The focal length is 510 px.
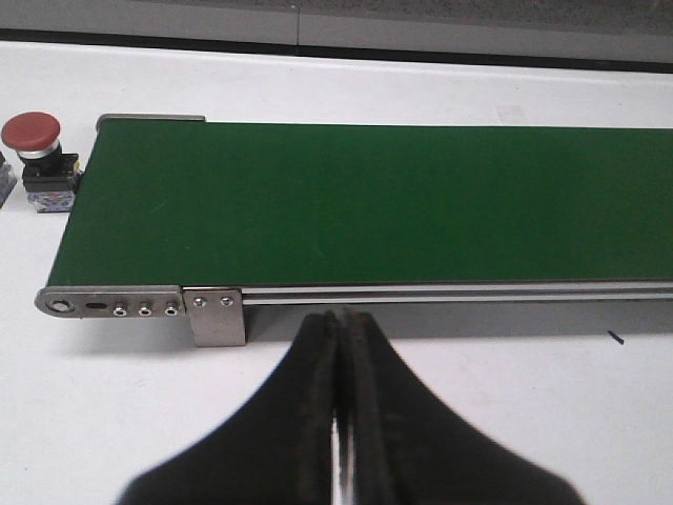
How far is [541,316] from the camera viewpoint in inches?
15.44

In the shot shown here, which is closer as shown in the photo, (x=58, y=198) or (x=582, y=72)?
(x=58, y=198)

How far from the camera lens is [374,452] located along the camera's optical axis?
0.069 metres

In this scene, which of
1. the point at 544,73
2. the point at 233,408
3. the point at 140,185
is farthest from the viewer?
the point at 544,73

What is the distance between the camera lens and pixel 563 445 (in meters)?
0.331

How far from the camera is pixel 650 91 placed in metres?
0.599

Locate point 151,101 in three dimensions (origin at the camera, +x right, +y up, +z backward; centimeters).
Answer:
(-18.4, 12.7, -51.6)

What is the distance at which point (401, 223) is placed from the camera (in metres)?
0.346

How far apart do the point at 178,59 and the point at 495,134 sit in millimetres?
352

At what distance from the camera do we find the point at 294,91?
545 millimetres

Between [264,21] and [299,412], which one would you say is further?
[264,21]

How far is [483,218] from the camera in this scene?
0.355m

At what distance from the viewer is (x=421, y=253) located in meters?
0.331

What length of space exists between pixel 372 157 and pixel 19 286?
272mm

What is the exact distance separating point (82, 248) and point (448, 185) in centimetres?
24.5

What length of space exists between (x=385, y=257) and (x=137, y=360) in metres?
0.178

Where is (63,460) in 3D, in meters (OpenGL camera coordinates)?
(-0.159, -0.134, -0.302)

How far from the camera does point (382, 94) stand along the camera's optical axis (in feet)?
1.817

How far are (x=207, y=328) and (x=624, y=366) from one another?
0.292m

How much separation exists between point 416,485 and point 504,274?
0.931ft

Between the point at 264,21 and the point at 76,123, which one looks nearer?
the point at 76,123

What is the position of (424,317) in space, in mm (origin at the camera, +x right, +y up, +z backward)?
(65, -66, -384)

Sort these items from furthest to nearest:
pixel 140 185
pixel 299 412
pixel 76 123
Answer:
1. pixel 76 123
2. pixel 140 185
3. pixel 299 412
